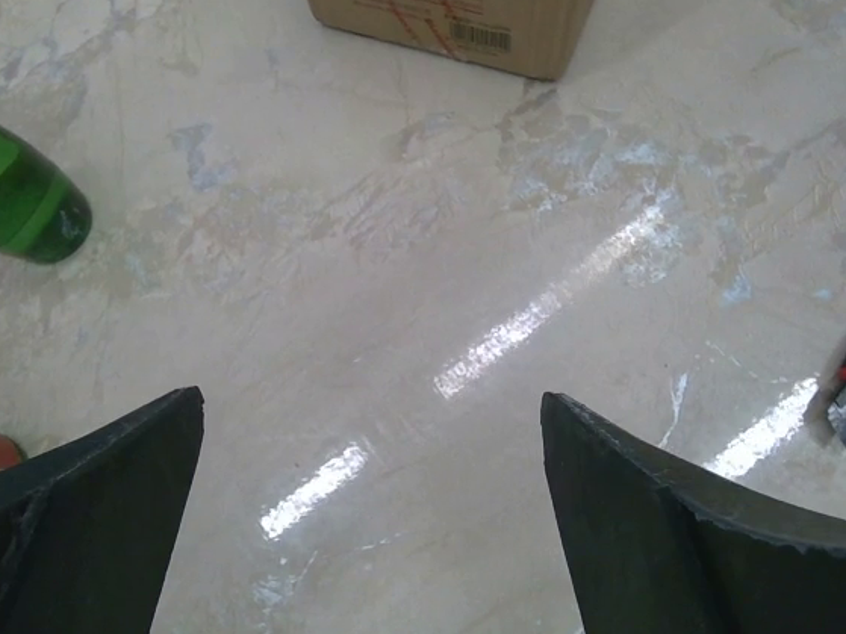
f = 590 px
The distance separating the box @ (494,2) from the fingertips is twenty-eight centimetres.
